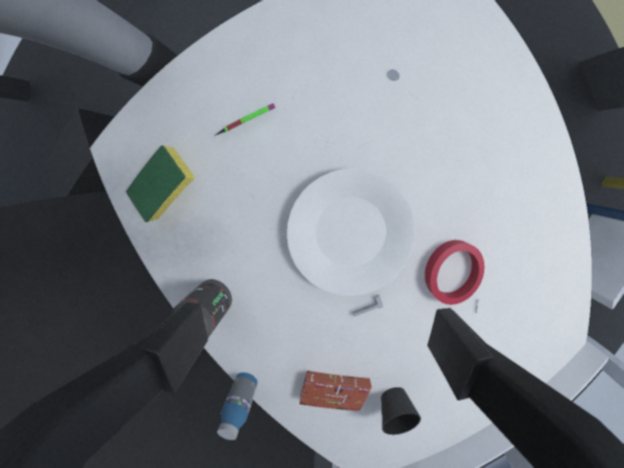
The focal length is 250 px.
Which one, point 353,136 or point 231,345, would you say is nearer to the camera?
point 353,136

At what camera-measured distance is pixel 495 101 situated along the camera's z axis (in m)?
0.288

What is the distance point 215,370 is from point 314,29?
80.6 centimetres

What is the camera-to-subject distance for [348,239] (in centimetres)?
33.9

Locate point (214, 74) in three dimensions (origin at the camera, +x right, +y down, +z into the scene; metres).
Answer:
(-0.145, -0.238, 0.301)

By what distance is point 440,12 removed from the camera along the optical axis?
25.9 centimetres

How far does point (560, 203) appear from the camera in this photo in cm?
31.2

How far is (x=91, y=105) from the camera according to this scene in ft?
3.751

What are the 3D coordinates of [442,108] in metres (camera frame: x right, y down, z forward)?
(0.190, -0.183, 0.299)

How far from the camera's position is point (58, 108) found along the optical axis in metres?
1.138

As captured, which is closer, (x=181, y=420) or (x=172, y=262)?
(x=172, y=262)

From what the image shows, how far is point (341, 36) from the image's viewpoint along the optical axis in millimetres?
283

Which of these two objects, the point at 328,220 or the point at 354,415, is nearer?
the point at 328,220

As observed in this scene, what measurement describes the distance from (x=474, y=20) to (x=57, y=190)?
1926 mm

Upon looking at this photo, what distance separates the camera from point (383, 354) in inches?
15.01

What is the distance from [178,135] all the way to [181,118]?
0.086ft

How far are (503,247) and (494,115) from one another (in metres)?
0.218
